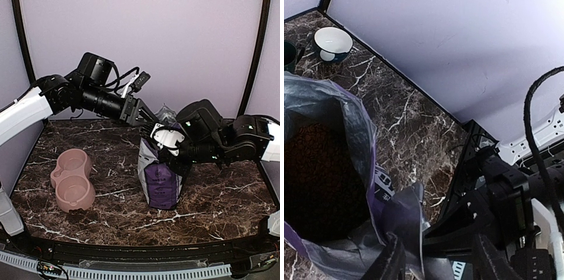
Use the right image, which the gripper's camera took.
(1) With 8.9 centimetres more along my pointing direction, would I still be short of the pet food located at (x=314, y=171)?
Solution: yes
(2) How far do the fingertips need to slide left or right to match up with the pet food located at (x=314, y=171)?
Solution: left: 17.0 centimetres
